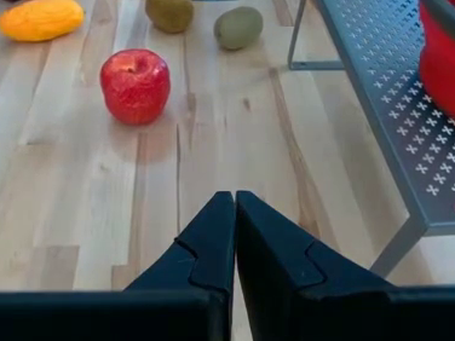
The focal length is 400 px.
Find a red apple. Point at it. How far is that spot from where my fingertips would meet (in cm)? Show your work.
Where the fingertips would meet: at (243, 212), depth ~ 10.9 cm
Red apple: at (136, 70), depth ~ 40.8 cm
Ahead = object depth - fingertip depth = 40.8 - 10.9 = 29.9 cm
Right of the fingertips ~ -8.1 cm
Down from the fingertips ~ -9.6 cm
Straight-line distance = sqrt(ahead**2 + right**2 + down**2) = sqrt(29.9**2 + (-8.1)**2 + (-9.6)**2) = 32.4 cm
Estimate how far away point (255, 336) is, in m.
0.085
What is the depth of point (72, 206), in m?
0.378
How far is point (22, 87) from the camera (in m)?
0.488
